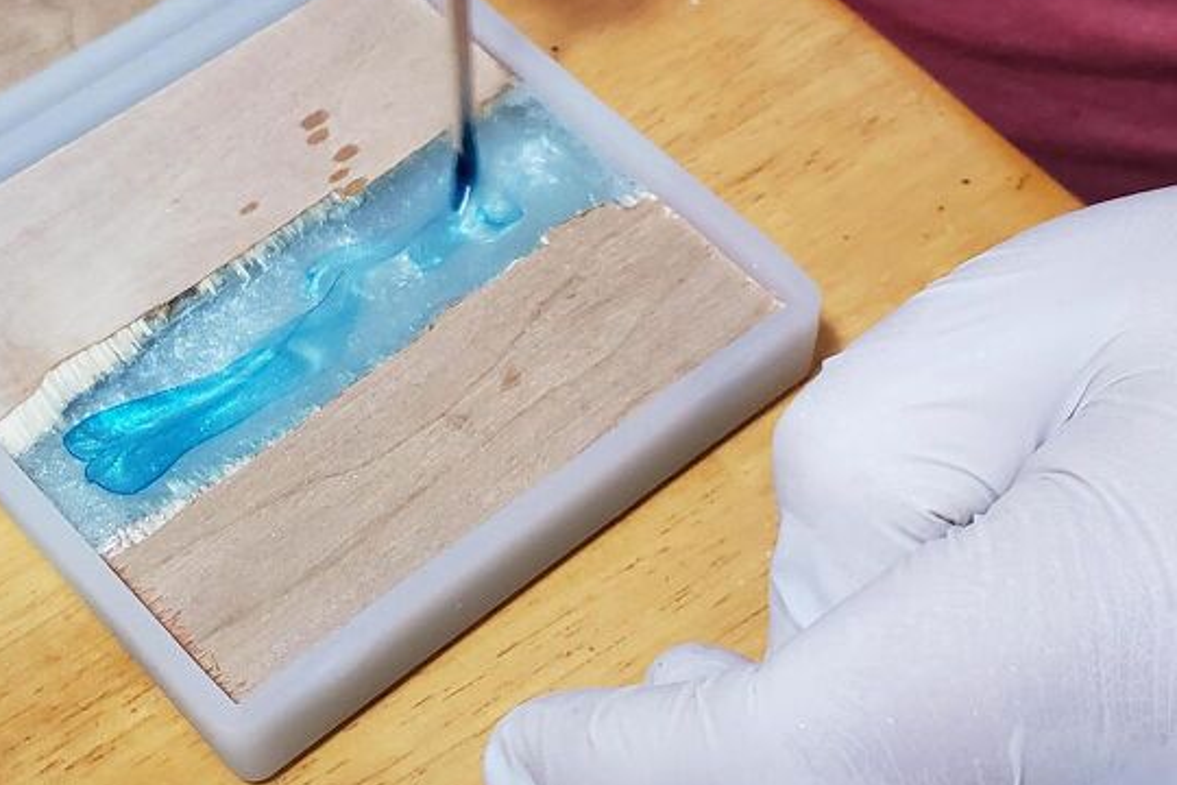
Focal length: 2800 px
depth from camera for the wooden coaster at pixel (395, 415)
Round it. ~41 cm
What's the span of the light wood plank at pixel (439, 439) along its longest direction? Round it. ~10 cm
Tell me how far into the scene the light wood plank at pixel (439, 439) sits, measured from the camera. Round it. ~40 cm
